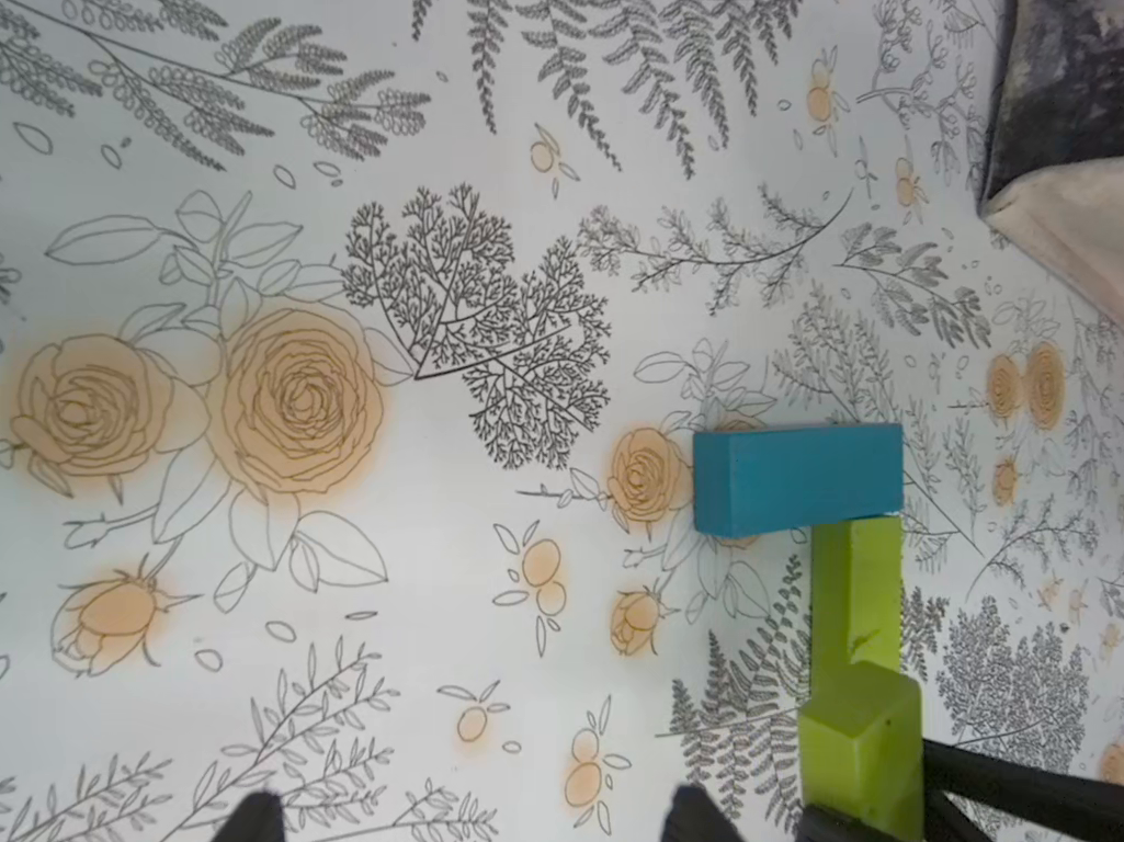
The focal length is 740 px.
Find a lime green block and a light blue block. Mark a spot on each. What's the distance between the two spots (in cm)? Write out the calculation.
Lime green block: pixel (858, 577), depth ≈ 24.6 cm
Light blue block: pixel (776, 480), depth ≈ 22.5 cm
Gap across the image ≈ 4.8 cm
Depth gap = 24.6 − 22.5 = 2.1 cm
Distance = √(gap across the image² + depth gap²) = √(4.8² + 2.1²) = 5.2 cm
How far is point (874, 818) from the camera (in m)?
0.170
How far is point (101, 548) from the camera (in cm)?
14.4
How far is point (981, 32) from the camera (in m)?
0.315
